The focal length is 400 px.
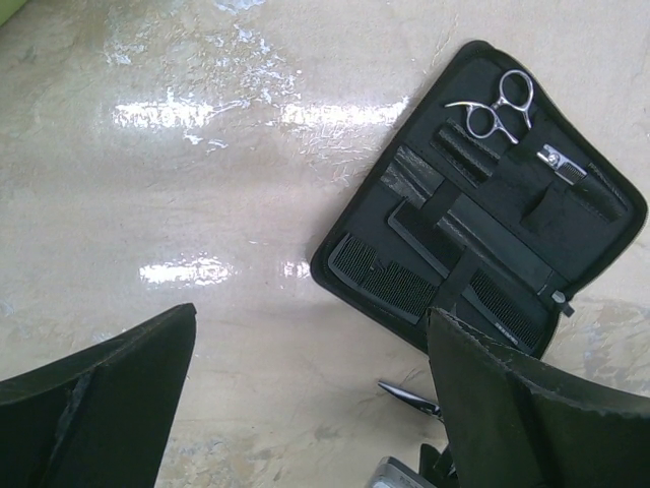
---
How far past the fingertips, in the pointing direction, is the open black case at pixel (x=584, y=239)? 145 millimetres.
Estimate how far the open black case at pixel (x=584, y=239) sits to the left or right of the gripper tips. Right by 224 millimetres.
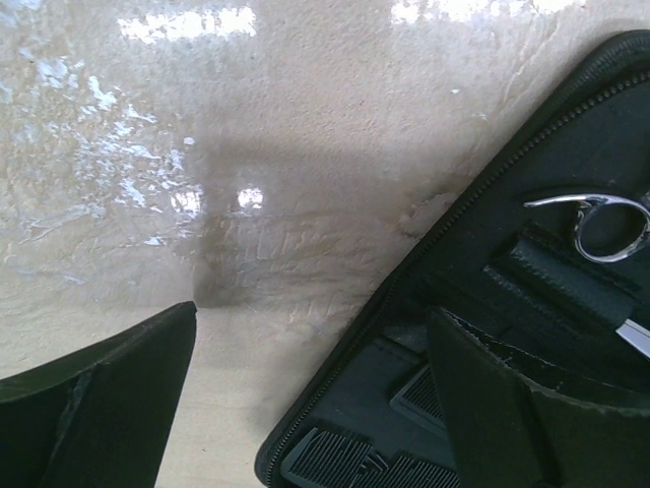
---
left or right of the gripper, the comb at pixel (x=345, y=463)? Right.
